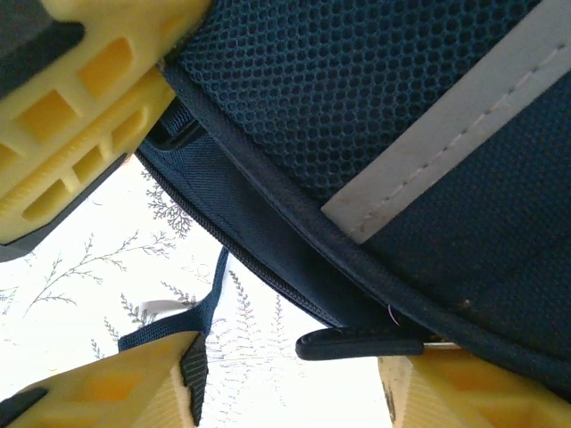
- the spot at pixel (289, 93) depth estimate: 0.064 metres.
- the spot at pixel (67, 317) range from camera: 0.215 metres.
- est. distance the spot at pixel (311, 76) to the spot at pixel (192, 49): 0.026 metres.
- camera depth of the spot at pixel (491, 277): 0.064 metres.
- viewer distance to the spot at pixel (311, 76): 0.063 metres.
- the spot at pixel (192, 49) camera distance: 0.070 metres.
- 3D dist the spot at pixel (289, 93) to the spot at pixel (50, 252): 0.218 metres.
